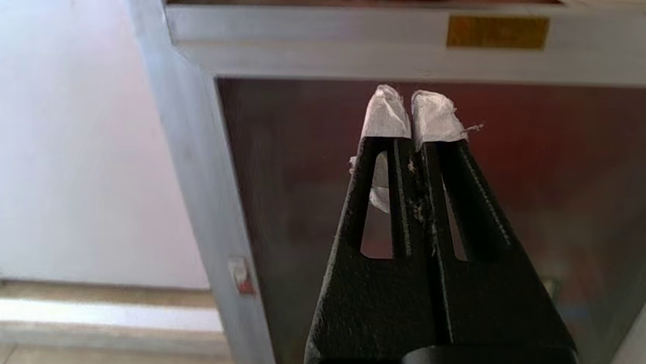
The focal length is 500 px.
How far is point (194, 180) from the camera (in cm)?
60.0
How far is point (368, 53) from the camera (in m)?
0.482
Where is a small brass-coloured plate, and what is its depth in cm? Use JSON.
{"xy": [497, 31], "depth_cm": 46.2}
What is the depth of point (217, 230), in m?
0.651
